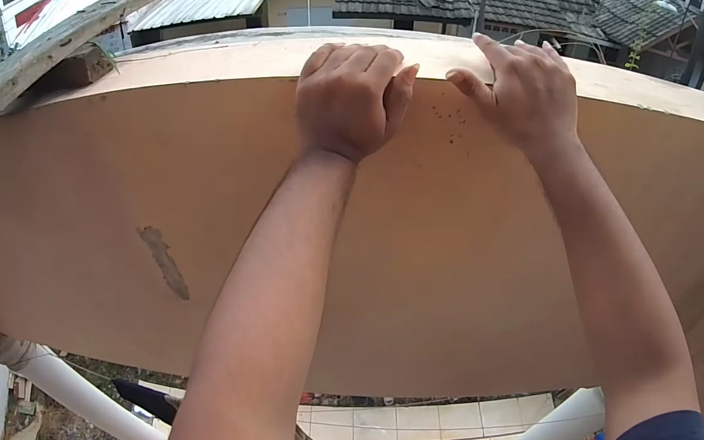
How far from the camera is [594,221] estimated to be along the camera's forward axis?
11.00 inches

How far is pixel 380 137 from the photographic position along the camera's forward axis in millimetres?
353

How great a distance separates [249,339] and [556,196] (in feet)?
0.923

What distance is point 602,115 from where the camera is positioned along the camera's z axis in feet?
1.144

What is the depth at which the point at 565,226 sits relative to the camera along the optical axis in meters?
0.310

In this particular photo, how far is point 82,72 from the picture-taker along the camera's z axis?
1.266 ft

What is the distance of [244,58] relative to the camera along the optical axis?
0.407m

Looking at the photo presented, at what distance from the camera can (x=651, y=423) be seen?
0.200 meters

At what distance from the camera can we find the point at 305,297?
0.854 ft

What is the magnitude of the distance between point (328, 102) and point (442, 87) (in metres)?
0.117

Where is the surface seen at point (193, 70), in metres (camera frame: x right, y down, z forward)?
(-0.184, -0.164, 0.382)

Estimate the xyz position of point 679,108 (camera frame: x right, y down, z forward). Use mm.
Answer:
(421, -145, 342)

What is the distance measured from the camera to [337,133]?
34.7 centimetres

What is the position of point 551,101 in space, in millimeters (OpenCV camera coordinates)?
(187, -113, 313)

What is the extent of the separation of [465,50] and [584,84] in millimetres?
151
